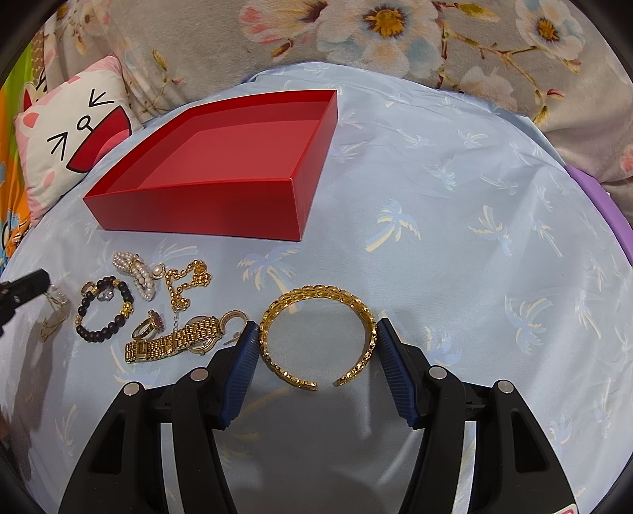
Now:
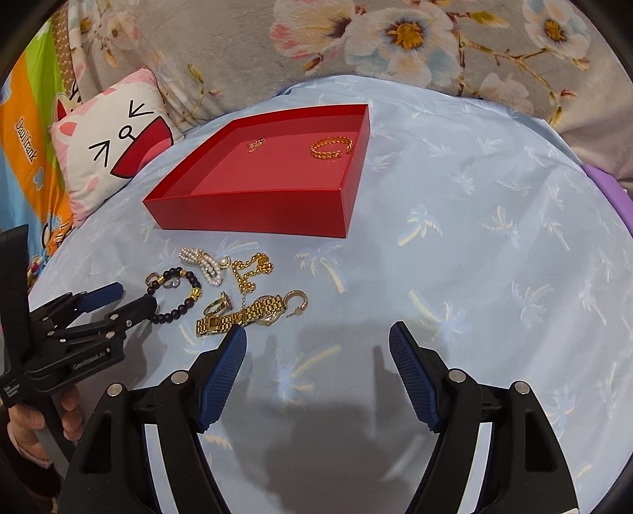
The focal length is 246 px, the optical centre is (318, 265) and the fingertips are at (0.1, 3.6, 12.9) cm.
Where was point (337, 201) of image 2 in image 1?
[288, 194]
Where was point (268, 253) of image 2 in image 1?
[206, 260]
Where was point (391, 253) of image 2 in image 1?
[357, 260]
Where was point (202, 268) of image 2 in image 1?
[134, 279]
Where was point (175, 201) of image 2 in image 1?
[117, 197]
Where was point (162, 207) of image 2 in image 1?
[103, 204]
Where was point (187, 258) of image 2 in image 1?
[120, 266]
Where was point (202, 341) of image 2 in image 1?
[133, 369]
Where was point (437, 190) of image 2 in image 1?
[414, 185]
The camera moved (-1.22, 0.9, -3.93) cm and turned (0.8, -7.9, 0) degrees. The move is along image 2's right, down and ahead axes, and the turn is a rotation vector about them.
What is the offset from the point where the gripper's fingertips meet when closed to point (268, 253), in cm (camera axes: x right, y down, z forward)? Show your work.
Match in image 1: (206, 260)
Lens distortion: too large to triangulate
Estimated depth ≈ 20.9 cm
Right of the camera = (x - centre x) × depth / focal length = (268 - 318) × 20.9 / 246 = -4.2 cm
Down from the camera = (y - centre y) × depth / focal length = (253 - 265) × 20.9 / 246 = -1.0 cm
Offset = (right, down, depth) - fingertips = (-4.2, -1.0, 20.9) - (0.1, 3.6, 12.9) = (-4.3, -4.6, 8.0) cm
Would the fingertips close on that exact spot? no
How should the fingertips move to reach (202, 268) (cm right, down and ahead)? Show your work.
Match in image 1: (134, 279)
Lens distortion: too large to triangulate
Estimated depth ≈ 19.9 cm
Right of the camera ≈ -10.2 cm
Down from the camera ≈ 0.3 cm
Offset = (right, down, depth) - fingertips = (-10.2, 0.3, 19.9) - (0.1, 3.6, 12.9) = (-10.3, -3.3, 7.0) cm
Would the fingertips close on that exact spot? no
